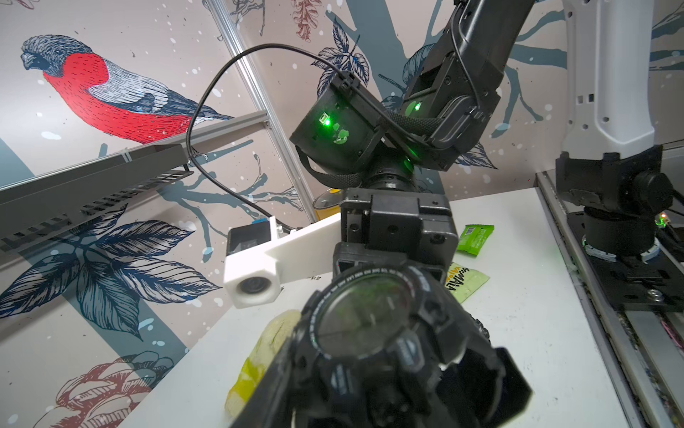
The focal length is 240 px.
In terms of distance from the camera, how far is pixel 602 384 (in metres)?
0.232

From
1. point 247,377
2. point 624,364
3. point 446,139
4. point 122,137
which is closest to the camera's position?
point 446,139

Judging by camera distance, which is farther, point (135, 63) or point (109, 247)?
point (135, 63)

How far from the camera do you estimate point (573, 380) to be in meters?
0.244

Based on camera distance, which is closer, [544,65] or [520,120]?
[544,65]

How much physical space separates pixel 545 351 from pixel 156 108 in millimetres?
880

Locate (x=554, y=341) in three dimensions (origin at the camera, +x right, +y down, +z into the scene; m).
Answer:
(0.250, 0.144, 0.279)

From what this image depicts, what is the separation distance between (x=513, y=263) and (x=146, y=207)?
0.771 m

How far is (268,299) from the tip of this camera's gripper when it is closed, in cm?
8.7

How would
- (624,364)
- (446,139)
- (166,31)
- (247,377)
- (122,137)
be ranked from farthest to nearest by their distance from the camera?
(166,31), (122,137), (247,377), (624,364), (446,139)

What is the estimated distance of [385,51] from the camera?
59.9cm

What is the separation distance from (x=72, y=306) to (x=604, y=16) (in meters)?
0.870

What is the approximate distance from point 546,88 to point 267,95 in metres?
0.791

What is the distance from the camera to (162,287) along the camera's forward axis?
0.568m

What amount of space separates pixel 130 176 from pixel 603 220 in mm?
721

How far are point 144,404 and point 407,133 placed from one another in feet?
2.158

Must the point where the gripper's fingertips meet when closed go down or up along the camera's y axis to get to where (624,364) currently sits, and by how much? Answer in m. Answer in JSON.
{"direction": "down", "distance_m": 0.097}

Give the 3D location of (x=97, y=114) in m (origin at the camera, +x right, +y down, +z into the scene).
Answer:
(-0.532, -0.193, 0.523)

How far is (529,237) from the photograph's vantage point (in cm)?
43.4

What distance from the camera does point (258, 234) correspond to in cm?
16.3

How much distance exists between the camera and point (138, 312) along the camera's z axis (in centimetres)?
52.5

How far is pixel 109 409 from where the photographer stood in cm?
46.3

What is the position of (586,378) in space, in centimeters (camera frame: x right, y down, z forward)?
(24.8, 16.0, 24.1)

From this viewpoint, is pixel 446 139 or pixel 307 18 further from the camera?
pixel 307 18

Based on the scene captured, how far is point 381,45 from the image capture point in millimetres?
597

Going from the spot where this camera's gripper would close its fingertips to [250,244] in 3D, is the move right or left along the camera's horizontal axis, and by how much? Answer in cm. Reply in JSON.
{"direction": "left", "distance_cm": 6.0}

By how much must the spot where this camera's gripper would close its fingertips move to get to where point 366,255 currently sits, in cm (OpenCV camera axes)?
(1.5, -2.5, 4.3)
